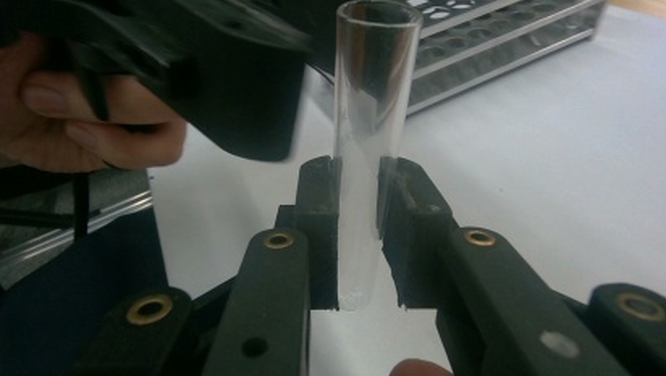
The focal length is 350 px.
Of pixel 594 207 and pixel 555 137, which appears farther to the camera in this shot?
pixel 555 137

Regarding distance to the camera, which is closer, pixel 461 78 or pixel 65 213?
pixel 461 78

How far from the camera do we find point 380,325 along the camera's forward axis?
0.178 m

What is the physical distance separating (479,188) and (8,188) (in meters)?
1.574

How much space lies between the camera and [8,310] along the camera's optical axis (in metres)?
0.259

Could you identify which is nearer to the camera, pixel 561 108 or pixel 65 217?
pixel 561 108

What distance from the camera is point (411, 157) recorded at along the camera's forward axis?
25.7cm

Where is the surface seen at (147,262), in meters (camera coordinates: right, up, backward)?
(-0.147, -0.059, -0.278)

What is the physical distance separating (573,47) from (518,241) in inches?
9.30

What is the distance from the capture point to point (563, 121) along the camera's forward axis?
0.261 meters

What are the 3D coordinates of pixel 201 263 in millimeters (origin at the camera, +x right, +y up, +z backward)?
(-83, -48, -220)

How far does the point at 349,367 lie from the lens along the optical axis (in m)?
0.166

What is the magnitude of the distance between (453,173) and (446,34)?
0.371 feet

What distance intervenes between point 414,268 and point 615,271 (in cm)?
16.2

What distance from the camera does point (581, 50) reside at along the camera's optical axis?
1.049 ft

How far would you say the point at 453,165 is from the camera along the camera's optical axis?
24.7 centimetres

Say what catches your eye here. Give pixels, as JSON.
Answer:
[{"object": "clear glass tube", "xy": [367, 158]}]

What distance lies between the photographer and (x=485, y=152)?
0.250 meters
